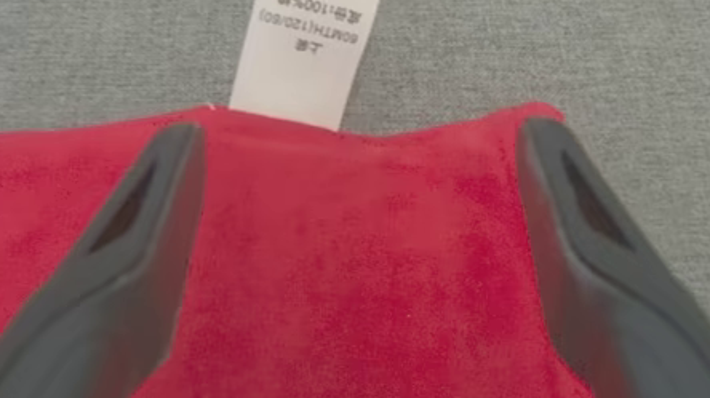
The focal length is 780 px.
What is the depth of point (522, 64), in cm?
19.8
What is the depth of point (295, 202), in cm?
16.7
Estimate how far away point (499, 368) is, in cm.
15.2
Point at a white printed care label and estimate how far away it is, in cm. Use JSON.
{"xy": [312, 10], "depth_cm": 16.3}
